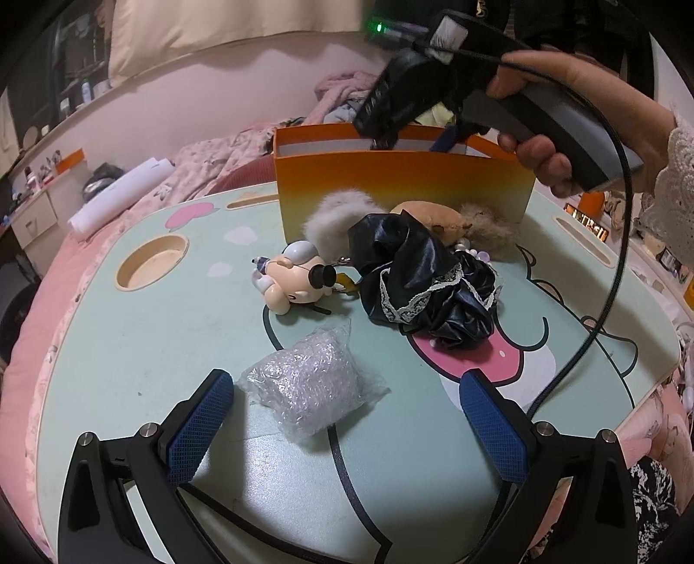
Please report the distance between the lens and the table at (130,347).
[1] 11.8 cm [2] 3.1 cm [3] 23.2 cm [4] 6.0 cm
1
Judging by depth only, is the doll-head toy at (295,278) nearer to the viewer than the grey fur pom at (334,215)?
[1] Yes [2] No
1
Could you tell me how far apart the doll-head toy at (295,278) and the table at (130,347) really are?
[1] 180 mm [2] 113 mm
2
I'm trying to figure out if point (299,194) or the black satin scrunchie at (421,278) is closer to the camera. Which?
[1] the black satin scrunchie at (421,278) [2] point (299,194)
1
